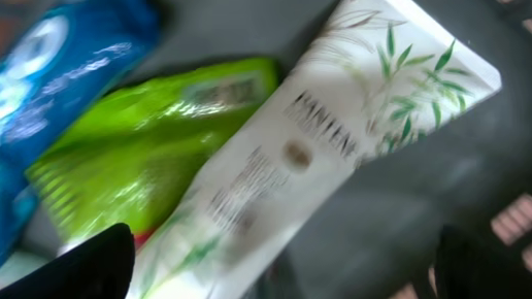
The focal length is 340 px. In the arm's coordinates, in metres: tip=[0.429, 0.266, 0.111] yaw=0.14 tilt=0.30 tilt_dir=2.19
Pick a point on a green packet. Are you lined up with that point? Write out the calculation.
Green packet: pixel (111, 175)
Going straight down, the gripper lands at: (300, 158)
Gap right in the picture ≈ -0.090 m
Gap up in the picture ≈ -0.006 m
Picture right, in the arm's axes = (cos(yaw), sin(yaw)) = (cos(0.14), sin(0.14)) = (0.990, 0.140)
Picture up, in the arm's axes = (-sin(yaw), cos(yaw)) = (-0.140, 0.990)
Move = gap right · picture right + gap up · picture up = -0.090 · (0.990, 0.140) + (-0.006) · (-0.140, 0.990) = (-0.088, -0.019) m
Goal = tip + move = (0.429, 0.266) + (-0.088, -0.019) = (0.341, 0.247) m
Length of the move = √((-0.088)² + (-0.019)²) = 0.090 m
Lined up (within 0.02 m)? 0.090 ≥ 0.02, so no
